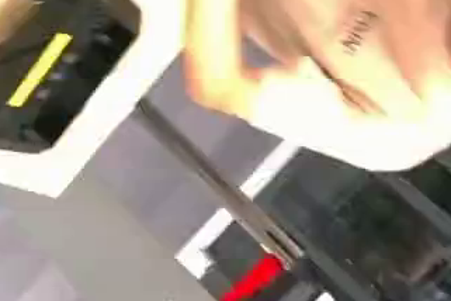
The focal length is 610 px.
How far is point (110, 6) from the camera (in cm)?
53.8
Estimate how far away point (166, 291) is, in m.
1.19
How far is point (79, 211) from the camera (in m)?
1.32
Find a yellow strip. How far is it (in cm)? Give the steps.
Location: (62, 38)
Edges: (12, 106), (66, 34)
Apparent span = √((66 − 12)² + (106 − 34)²) = 90 px
True span ≈ 7.6 cm
Depth = focal length × true span / apparent span = 610 × 7.6 / 90 = 51.5 cm
